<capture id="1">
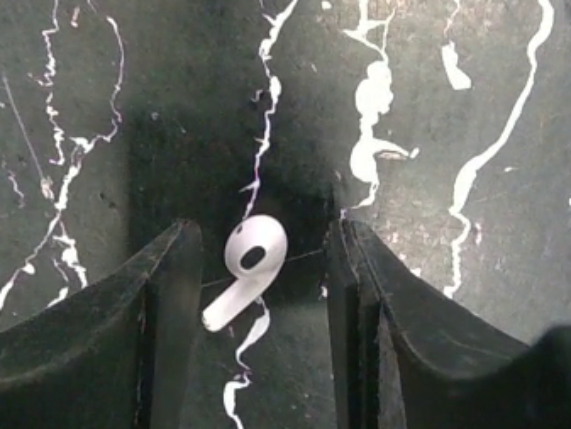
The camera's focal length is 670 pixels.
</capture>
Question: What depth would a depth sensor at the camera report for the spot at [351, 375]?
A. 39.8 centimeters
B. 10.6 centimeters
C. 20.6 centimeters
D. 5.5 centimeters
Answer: B. 10.6 centimeters

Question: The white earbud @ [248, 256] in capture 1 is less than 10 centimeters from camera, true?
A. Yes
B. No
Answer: B. No

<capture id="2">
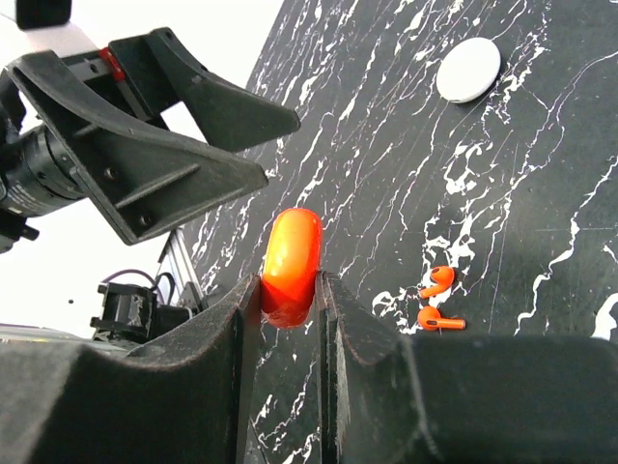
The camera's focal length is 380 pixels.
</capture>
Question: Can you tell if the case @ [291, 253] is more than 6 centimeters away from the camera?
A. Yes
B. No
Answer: A. Yes

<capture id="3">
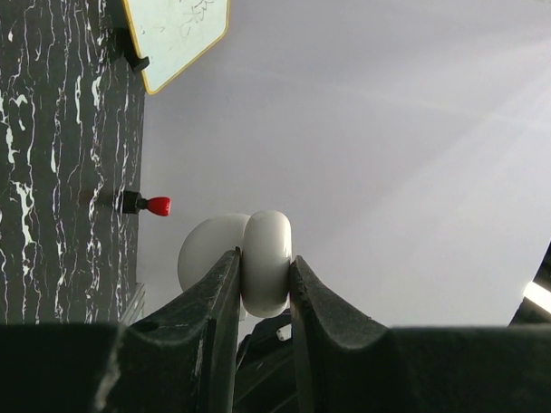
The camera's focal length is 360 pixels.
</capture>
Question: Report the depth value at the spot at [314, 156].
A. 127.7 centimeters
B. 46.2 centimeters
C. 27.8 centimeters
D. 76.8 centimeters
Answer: D. 76.8 centimeters

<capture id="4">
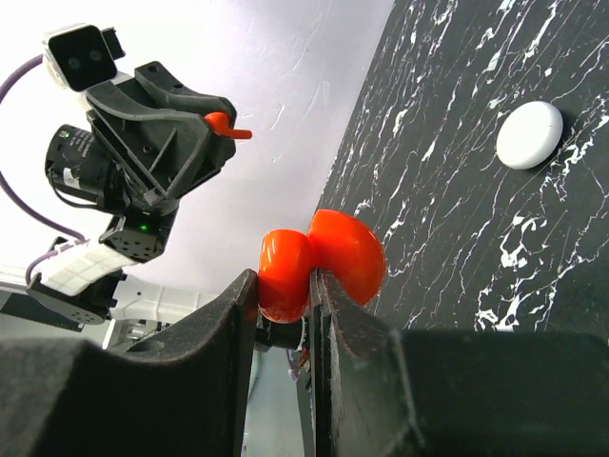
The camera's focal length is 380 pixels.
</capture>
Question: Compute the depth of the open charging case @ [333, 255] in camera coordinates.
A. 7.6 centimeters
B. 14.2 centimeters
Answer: B. 14.2 centimeters

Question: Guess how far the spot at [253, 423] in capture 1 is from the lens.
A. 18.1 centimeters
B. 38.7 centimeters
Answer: A. 18.1 centimeters

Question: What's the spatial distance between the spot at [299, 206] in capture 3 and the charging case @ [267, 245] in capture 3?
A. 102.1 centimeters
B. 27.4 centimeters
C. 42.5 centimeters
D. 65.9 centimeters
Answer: D. 65.9 centimeters

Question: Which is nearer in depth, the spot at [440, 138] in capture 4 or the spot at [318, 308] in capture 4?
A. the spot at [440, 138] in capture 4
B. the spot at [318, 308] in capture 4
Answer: B. the spot at [318, 308] in capture 4

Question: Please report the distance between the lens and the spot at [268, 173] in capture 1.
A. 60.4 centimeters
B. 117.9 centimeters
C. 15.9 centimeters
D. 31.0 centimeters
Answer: C. 15.9 centimeters

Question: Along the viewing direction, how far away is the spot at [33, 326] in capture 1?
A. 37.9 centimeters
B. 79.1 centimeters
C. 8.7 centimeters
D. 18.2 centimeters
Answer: C. 8.7 centimeters

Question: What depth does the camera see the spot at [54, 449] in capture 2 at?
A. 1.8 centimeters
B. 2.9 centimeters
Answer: B. 2.9 centimeters

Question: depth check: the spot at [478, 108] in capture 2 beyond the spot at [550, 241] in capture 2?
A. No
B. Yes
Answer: B. Yes

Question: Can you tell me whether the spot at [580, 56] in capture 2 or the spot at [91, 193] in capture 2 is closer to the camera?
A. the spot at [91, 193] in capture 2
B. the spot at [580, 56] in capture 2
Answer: A. the spot at [91, 193] in capture 2

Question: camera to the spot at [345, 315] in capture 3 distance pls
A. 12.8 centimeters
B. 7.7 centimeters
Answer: B. 7.7 centimeters

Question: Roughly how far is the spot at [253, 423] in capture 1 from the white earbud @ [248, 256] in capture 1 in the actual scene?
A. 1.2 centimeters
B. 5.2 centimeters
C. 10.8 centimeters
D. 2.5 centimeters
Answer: B. 5.2 centimeters

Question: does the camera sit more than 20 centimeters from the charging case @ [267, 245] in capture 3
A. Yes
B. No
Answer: B. No

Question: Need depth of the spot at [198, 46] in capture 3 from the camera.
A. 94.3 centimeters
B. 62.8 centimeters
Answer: B. 62.8 centimeters

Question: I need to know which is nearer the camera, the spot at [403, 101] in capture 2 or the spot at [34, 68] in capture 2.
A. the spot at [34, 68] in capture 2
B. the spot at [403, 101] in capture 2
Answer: A. the spot at [34, 68] in capture 2

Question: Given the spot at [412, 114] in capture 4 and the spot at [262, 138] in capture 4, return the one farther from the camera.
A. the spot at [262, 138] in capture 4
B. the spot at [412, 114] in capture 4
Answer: A. the spot at [262, 138] in capture 4

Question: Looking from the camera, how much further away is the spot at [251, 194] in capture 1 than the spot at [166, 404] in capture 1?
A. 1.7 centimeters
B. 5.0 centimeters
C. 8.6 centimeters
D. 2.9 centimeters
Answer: B. 5.0 centimeters

